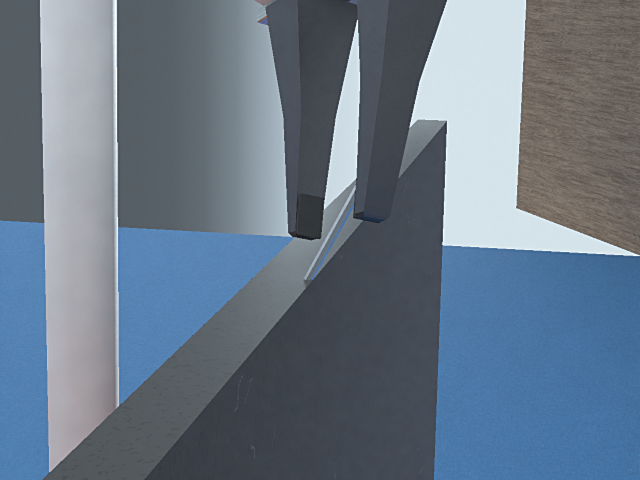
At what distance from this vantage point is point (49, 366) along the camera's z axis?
2.477 feet

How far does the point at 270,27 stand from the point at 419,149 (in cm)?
29.1

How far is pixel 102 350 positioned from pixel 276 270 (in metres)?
0.32

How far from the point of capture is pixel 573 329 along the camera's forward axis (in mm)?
4060

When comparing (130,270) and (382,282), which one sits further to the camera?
(130,270)

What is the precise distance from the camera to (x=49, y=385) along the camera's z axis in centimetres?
75.8

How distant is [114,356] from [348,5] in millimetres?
352

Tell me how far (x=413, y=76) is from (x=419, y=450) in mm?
462

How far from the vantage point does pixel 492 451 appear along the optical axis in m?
3.03

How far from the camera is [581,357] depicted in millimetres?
3769

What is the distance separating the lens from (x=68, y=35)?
27.64 inches

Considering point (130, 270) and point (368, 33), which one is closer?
point (368, 33)

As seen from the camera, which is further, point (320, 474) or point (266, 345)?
point (320, 474)

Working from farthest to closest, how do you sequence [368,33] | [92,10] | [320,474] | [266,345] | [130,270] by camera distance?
[130,270], [92,10], [320,474], [368,33], [266,345]

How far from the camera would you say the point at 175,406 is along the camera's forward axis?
312 millimetres

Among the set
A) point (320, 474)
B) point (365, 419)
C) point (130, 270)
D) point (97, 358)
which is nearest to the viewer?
point (320, 474)

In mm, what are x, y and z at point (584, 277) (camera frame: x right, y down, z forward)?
(951, 135, 4745)

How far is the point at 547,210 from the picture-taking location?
580.5cm

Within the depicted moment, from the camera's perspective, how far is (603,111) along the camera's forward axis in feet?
17.46

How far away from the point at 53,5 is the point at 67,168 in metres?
0.09

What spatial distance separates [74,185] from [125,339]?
3194 millimetres

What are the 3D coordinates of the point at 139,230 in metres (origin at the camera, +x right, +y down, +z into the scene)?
(-0.743, -0.039, 5.434)

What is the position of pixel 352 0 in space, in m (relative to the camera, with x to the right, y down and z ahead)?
(0.012, -0.087, 0.480)
